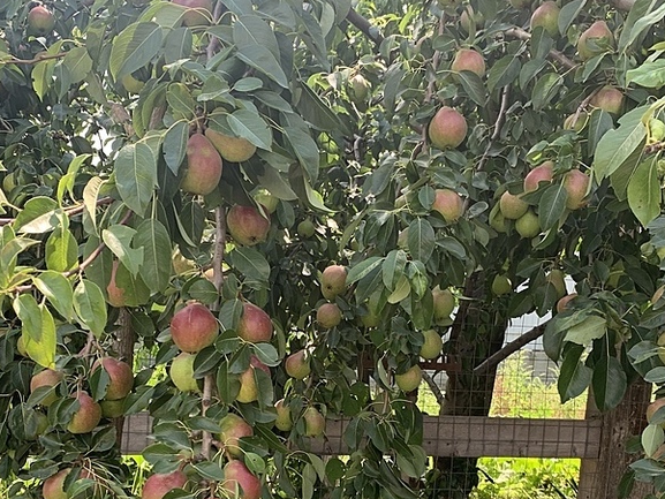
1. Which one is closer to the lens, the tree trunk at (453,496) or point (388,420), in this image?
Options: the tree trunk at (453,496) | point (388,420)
point (388,420)
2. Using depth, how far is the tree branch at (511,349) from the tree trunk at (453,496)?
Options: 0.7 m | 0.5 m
0.5 m
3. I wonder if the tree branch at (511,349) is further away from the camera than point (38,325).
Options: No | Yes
Yes
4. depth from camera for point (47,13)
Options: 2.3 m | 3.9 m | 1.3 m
2.3 m
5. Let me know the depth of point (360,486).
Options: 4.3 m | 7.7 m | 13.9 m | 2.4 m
2.4 m
